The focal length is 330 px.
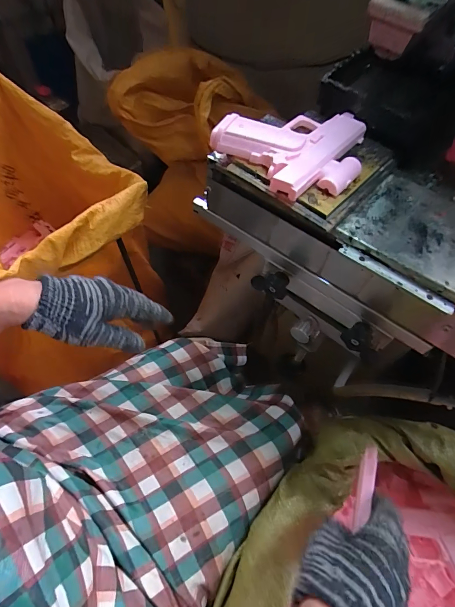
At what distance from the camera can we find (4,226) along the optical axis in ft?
3.170

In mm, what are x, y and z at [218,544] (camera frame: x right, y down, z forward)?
(-10, 265, 369)

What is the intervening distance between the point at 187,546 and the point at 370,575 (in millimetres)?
195

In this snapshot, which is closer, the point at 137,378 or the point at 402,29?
the point at 402,29

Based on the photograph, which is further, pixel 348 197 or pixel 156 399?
pixel 156 399

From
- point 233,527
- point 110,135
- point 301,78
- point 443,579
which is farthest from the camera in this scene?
point 110,135

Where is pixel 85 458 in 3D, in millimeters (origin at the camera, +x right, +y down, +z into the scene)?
(-172, 188, 407)

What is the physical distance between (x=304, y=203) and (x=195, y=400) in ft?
0.991

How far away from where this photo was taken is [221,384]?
524mm

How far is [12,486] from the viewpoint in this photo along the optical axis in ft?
0.733

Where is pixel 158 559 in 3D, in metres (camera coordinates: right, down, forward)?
(-0.072, 0.266, 0.347)

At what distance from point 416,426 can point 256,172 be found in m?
0.368

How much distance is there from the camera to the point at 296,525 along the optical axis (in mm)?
366

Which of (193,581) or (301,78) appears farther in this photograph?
(301,78)

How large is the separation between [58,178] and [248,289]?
549 millimetres

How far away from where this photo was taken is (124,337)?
34.9cm

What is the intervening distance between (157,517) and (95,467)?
9.5 centimetres

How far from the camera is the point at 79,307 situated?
0.315m

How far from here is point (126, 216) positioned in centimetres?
51.1

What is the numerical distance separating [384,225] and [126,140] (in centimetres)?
123.2

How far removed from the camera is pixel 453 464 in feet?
1.317

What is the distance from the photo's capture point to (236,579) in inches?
13.99

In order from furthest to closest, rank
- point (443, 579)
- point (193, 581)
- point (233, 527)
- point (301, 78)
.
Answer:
point (301, 78) → point (443, 579) → point (233, 527) → point (193, 581)
